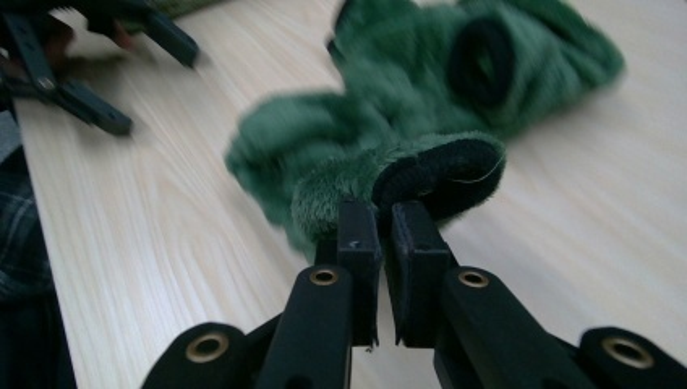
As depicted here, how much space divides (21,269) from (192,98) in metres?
0.185

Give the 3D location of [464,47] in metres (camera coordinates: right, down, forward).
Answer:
(0.063, -0.076, 0.180)

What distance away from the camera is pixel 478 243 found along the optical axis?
0.182 m

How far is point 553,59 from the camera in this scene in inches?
6.96

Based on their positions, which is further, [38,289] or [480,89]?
[38,289]

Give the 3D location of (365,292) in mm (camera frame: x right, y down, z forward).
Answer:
(5, 21, 76)

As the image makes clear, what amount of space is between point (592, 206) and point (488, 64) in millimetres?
96

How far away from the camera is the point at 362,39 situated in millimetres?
226

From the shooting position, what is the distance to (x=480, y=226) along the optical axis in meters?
0.188

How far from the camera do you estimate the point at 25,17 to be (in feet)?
0.689

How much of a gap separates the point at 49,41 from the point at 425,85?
27.5 centimetres

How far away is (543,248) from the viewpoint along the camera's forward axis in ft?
0.583

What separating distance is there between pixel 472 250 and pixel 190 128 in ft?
0.657

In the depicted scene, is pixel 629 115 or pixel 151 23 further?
pixel 151 23

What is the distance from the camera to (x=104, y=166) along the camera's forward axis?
23.2 cm

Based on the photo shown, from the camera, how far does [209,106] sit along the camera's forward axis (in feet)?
0.847

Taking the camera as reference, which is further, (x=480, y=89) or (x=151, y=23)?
(x=151, y=23)
